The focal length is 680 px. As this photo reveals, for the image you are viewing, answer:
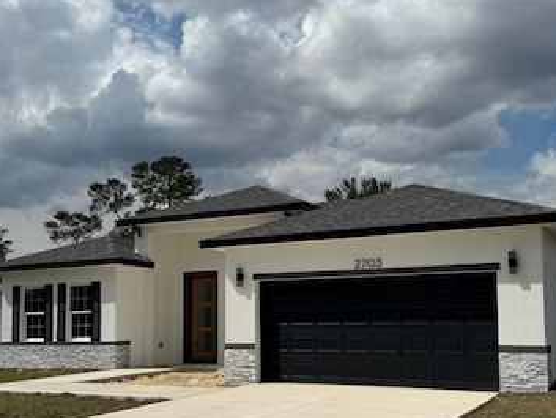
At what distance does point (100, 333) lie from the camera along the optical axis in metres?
18.5

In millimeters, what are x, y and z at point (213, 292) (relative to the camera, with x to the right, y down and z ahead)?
(-1832, 2379, 19162)

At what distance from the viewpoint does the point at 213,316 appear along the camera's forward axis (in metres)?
19.1

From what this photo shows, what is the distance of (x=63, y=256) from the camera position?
19.8 metres

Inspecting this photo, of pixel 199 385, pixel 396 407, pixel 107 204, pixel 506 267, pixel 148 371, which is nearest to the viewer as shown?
pixel 396 407

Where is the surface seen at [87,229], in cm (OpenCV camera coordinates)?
(-1243, 138, 4441)

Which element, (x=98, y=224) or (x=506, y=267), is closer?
(x=506, y=267)

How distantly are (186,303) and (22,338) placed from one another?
5062 millimetres

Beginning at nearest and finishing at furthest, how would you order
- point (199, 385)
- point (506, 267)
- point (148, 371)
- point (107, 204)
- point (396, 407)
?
point (396, 407) → point (506, 267) → point (199, 385) → point (148, 371) → point (107, 204)

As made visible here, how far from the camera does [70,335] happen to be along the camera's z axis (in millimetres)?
19129

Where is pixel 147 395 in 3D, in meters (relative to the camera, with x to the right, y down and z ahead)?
(-2.43, 3.45, 12.37)

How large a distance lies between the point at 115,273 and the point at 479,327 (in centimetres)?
1033

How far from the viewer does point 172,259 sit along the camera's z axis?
65.2 ft

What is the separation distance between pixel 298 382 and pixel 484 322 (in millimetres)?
3879

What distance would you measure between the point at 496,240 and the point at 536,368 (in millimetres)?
2282

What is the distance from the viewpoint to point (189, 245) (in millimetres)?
19740

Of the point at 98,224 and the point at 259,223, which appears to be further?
the point at 98,224

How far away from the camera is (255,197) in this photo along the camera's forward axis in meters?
18.7

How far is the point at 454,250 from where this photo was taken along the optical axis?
12.2m

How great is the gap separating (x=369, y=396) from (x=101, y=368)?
9.59 m

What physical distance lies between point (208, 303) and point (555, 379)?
9856mm

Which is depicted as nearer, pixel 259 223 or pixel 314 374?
pixel 314 374

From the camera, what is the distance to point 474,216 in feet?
38.9
